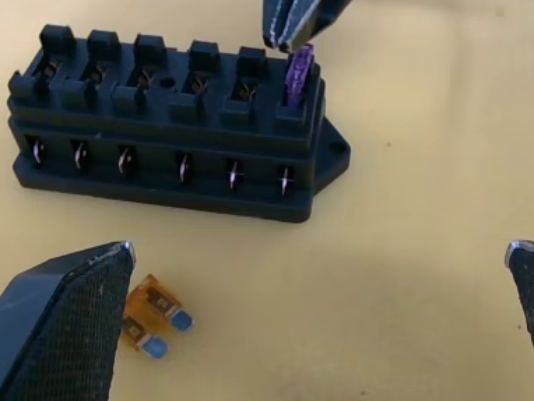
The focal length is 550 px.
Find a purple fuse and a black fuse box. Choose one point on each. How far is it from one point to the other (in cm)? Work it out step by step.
Purple fuse: pixel (301, 76), depth ≈ 15.5 cm
Black fuse box: pixel (174, 134), depth ≈ 16.0 cm
Gap across the image ≈ 4.0 cm
Depth gap = 16.0 - 15.5 = 0.5 cm
Distance = sqrt(gap across the image^2 + depth gap^2) = sqrt(4.0^2 + 0.5^2) = 4.0 cm
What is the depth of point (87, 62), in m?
0.174
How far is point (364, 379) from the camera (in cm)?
13.9
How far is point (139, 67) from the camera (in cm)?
17.3
